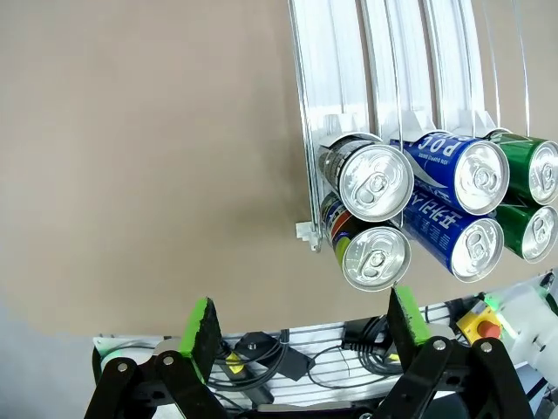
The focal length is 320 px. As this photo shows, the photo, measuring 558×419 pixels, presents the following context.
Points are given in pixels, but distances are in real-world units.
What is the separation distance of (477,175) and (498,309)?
56.3 centimetres

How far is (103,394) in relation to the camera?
0.077 metres

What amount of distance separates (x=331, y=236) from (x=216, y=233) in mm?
139

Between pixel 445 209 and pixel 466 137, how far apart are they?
0.060 m

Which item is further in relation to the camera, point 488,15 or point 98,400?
point 488,15

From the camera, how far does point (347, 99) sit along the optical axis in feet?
0.961

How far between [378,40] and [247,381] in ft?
1.952

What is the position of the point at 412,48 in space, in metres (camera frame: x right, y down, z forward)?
(0.140, -0.172, 0.278)

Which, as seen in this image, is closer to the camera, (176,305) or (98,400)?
(98,400)

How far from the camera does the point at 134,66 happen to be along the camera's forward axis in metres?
0.278

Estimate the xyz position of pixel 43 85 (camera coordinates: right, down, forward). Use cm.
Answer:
(-27.6, -15.0, 27.4)

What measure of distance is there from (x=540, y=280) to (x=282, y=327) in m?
0.641

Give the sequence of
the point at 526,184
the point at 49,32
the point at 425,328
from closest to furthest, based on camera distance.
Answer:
1. the point at 425,328
2. the point at 526,184
3. the point at 49,32

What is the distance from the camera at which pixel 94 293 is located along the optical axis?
360 mm

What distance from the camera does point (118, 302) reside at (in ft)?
1.193

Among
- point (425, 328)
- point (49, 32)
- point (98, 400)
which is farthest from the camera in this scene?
point (49, 32)

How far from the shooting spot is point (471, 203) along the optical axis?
7.36 inches

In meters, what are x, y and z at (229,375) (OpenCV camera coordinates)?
(-0.094, 0.313, 0.551)

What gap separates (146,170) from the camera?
314mm

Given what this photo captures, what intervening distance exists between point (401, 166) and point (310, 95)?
0.135 metres

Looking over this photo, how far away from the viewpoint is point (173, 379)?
3.39 inches

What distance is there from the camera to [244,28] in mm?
273

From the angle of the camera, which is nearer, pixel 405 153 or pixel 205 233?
pixel 405 153
